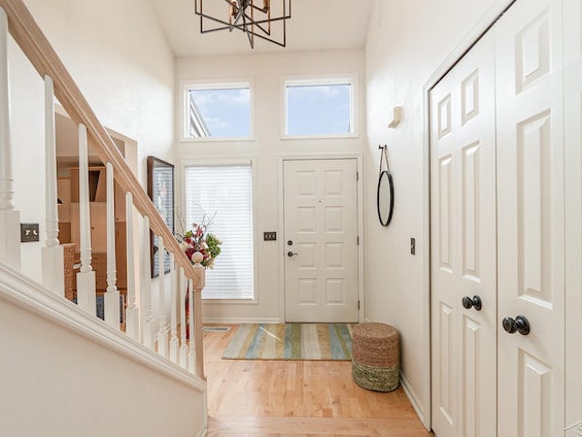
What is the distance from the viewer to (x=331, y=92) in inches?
148

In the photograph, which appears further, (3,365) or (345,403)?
(345,403)

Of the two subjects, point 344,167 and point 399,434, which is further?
point 344,167

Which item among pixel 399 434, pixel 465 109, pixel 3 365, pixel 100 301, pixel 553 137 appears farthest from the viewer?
pixel 100 301

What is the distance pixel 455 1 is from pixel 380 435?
95.5 inches

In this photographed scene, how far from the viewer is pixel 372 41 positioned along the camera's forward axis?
3.20m

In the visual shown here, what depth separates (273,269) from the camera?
371cm

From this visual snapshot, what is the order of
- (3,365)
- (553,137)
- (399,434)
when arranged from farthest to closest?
(399,434) > (553,137) > (3,365)

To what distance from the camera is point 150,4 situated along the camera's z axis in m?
3.22

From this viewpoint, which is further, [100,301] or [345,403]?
[100,301]

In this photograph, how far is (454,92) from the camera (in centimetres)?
152

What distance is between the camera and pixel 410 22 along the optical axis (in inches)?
82.4

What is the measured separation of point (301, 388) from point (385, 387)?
640 mm

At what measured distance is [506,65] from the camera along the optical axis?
1127 millimetres

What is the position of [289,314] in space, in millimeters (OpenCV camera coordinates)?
(-11, 1199, 3694)

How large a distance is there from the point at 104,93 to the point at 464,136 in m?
2.65

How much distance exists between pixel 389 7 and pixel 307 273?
2840 mm

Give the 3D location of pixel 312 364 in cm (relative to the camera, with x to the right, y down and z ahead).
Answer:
(20, 132, 269)

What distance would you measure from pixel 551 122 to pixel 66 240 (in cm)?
510

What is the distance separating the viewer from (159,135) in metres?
3.35

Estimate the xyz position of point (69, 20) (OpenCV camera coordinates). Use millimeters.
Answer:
(-1556, -1395, 2103)

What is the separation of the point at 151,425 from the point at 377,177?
2702 millimetres

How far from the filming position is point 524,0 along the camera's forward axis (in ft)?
3.38
